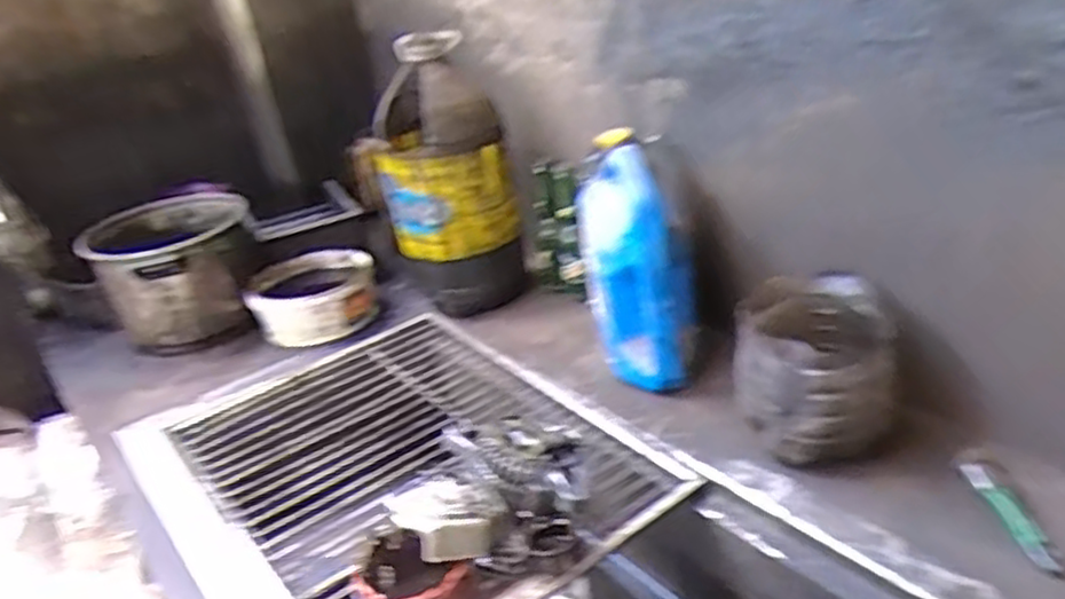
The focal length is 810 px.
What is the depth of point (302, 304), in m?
1.280
